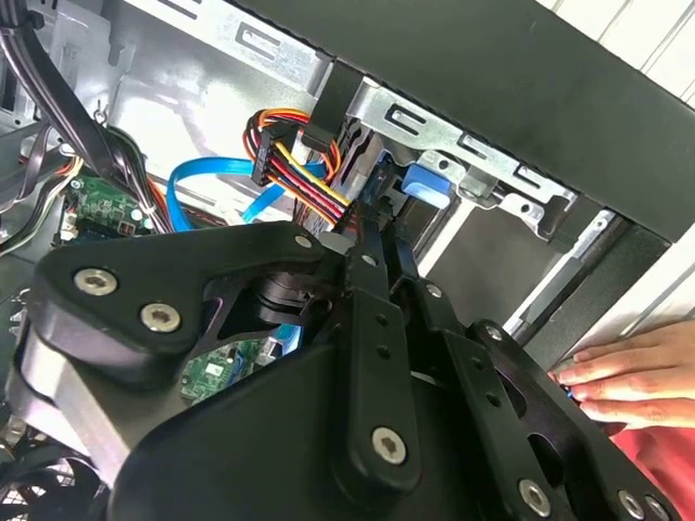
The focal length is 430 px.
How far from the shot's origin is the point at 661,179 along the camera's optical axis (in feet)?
0.447

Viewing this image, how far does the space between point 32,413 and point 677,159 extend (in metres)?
0.179

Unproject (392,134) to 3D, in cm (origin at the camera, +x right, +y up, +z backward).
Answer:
(1.4, 3.8, -13.2)

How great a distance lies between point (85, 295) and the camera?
0.065 m

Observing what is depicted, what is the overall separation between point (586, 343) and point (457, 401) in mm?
384

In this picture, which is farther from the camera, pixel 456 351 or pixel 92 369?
pixel 456 351

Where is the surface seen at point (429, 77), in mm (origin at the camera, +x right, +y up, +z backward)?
(23, 50, -119)

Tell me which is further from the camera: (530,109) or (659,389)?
(659,389)

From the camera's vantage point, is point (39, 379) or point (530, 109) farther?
point (530, 109)

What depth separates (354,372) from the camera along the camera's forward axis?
73 millimetres

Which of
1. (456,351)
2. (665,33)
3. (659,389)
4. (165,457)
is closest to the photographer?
(165,457)

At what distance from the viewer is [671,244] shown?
0.148m

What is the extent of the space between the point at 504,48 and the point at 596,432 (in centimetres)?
9.8

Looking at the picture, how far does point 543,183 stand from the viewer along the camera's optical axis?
0.462ft

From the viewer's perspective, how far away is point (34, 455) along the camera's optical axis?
0.338 m

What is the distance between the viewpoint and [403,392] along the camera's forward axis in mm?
74

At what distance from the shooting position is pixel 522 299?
0.559 ft

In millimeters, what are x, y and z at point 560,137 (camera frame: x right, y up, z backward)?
(65, 36, -128)

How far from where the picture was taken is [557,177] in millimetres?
135

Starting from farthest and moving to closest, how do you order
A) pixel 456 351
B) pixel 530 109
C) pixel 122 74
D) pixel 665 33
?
pixel 665 33, pixel 122 74, pixel 530 109, pixel 456 351

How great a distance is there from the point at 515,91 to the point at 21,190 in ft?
0.800

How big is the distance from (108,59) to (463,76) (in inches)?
7.35

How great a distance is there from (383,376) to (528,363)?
5.4cm
